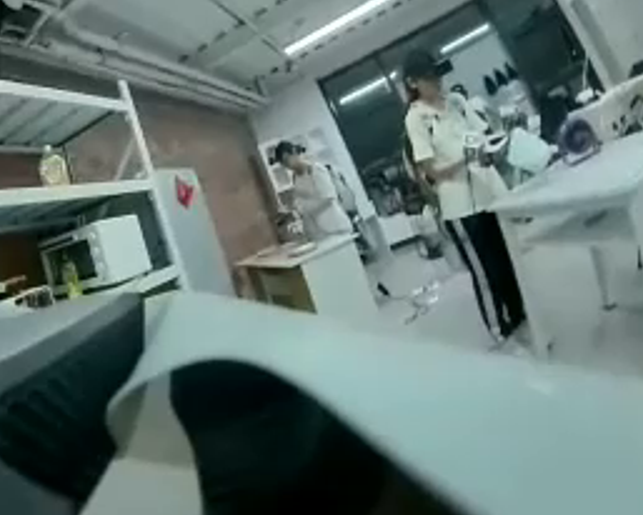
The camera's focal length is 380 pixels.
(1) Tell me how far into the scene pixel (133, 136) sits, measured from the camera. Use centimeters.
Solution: It's 162 centimetres away.
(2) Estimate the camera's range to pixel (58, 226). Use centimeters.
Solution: Pixel (58, 226) sits about 174 centimetres away.
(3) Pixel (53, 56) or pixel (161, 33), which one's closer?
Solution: That's pixel (53, 56).
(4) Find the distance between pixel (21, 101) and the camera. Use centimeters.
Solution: Roughly 107 centimetres from the viewpoint.
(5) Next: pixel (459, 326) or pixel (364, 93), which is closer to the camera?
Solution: Should be pixel (459, 326).
